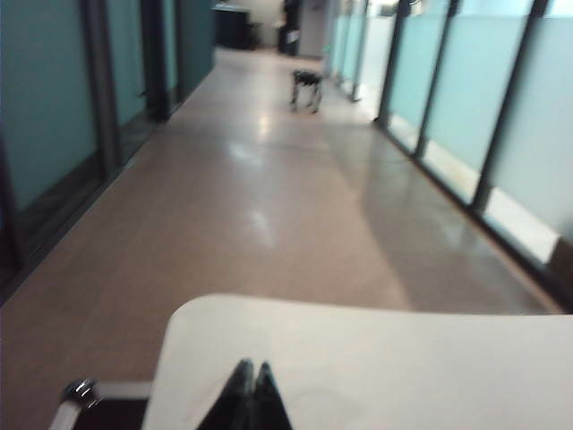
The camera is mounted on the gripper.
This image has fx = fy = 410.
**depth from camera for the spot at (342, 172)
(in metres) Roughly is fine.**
about 3.18 m

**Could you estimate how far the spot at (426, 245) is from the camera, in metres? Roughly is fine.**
about 2.24 m

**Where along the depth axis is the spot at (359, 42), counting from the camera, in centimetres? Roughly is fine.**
about 538 cm

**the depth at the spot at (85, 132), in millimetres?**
about 2382 mm

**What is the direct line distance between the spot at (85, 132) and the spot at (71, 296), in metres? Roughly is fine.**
about 1.19 m

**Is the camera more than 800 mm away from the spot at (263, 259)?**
yes

